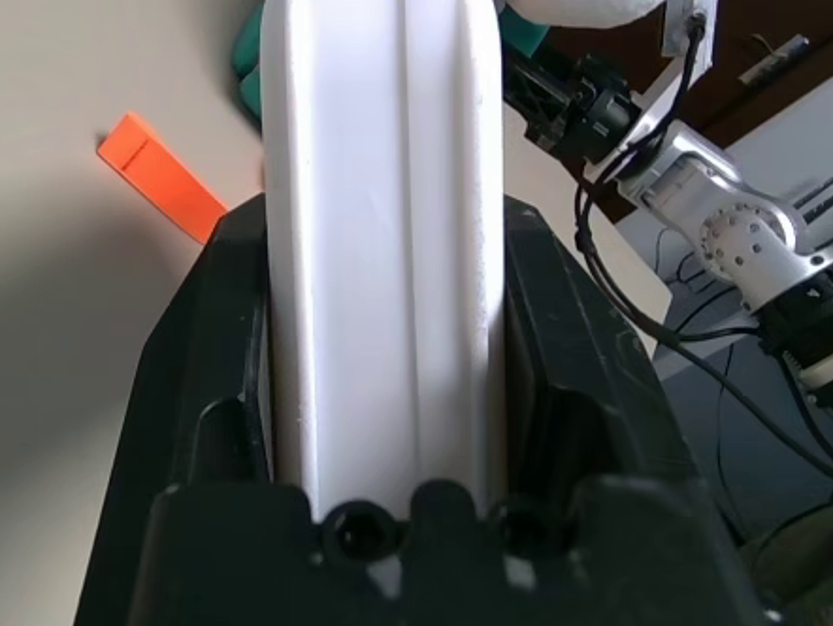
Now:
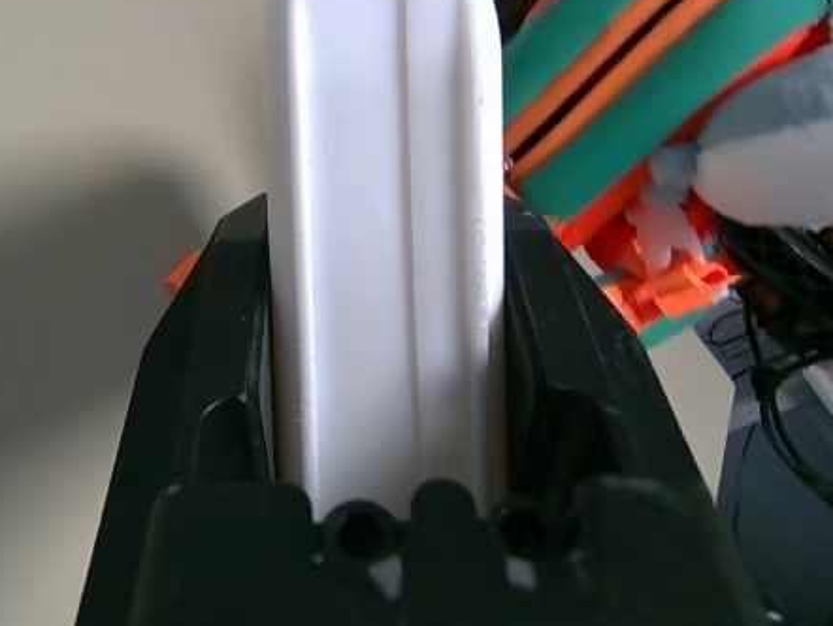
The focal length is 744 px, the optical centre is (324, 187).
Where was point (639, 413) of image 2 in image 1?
on the gripper
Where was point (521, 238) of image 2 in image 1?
on the gripper
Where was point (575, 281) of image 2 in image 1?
on the gripper
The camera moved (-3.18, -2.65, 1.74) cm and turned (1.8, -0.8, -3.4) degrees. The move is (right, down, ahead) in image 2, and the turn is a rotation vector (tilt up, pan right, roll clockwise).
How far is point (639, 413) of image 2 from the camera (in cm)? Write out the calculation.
In image 1: it moves with the camera, so can't triangulate
Estimated depth ≈ 7.5 cm
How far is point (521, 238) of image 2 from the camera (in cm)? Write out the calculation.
In image 1: it moves with the camera, so can't triangulate
Estimated depth ≈ 10.4 cm
